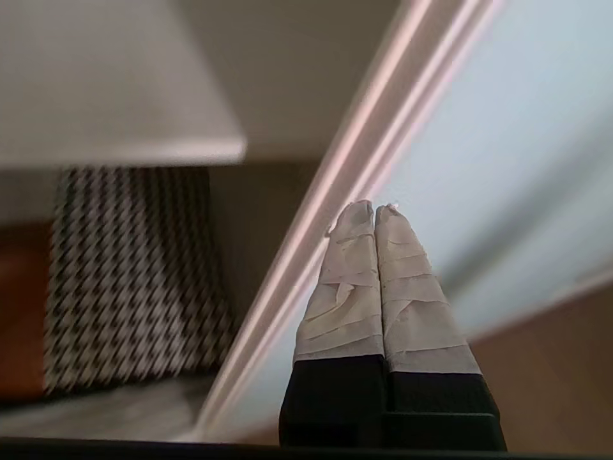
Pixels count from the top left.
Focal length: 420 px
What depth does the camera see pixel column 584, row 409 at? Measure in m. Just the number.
1.00
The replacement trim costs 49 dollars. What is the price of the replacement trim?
The replacement trim costs 49 dollars.
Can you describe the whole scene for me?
A gripper with two fingers wrapped in pale tape points toward a light-coloured trim or edge beside a pale bluish wall. To the left is a white surface, with a black and white houndstooth-patterned item and something reddish-brown below it. The background is rather blurry, and there is a brown area at the lower right.
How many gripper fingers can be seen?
Two gripper fingers can be seen.
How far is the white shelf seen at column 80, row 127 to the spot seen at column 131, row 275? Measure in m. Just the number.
0.37
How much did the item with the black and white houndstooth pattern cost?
I can't tell from the photo what the houndstooth item cost.
